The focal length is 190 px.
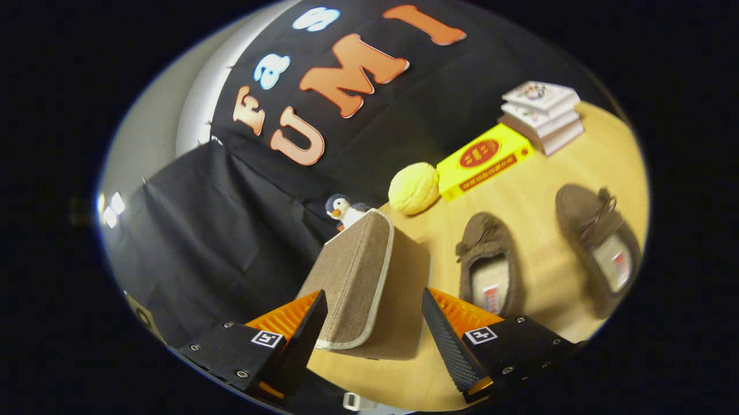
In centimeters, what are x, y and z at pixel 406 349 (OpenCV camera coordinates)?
(4.7, 22.4, 20.5)

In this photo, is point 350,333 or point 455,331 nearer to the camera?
point 455,331

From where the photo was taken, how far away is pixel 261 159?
92.9cm

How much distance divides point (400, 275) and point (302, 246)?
0.876m

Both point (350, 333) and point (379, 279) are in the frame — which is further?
point (379, 279)

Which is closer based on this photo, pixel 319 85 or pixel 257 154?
pixel 319 85

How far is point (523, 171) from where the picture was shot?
300 millimetres

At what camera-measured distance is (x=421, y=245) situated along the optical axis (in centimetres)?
42.1

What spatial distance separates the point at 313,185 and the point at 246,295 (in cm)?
75.9

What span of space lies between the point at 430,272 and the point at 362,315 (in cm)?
18.7

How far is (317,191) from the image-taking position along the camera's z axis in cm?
100.2

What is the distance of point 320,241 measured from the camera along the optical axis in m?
1.069

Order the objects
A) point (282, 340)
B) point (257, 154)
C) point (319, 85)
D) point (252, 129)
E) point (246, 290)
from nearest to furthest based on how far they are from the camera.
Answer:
point (282, 340), point (319, 85), point (246, 290), point (252, 129), point (257, 154)

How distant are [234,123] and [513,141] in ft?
4.309

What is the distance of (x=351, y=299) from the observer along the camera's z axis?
201 mm

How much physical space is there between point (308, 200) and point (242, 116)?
0.730 meters

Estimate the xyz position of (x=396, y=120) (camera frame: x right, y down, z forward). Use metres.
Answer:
(0.078, -0.389, 0.596)

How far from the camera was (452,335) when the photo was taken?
0.073 metres

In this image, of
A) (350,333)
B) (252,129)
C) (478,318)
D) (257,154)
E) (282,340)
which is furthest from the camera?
(257,154)

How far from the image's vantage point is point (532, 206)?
0.798 ft

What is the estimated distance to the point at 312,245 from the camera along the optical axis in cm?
104.0

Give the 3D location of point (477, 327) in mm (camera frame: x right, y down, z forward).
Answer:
(57, 72, 75)

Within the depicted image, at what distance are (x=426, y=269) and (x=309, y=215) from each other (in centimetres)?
91.0
